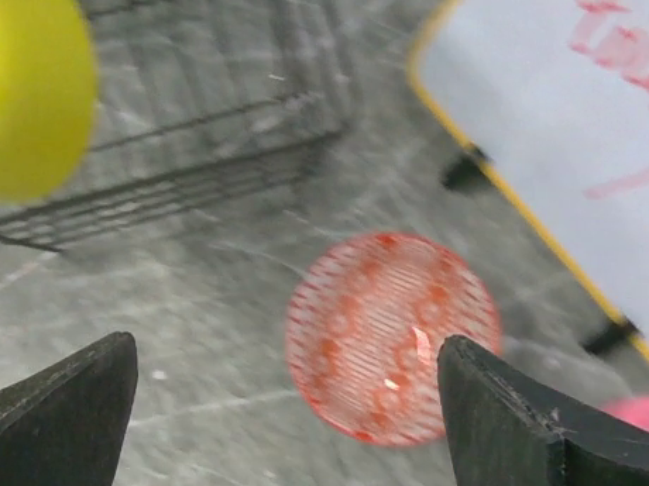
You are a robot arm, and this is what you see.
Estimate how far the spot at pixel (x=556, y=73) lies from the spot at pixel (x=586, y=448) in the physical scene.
about 355 mm
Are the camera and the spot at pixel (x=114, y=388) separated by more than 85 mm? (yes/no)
yes
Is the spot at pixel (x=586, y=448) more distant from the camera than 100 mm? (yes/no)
no
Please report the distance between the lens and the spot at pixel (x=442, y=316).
about 375 mm
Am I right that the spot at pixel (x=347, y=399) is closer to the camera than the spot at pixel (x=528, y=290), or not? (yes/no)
yes
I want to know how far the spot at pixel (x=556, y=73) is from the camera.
about 386 mm
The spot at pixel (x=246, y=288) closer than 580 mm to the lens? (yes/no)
yes
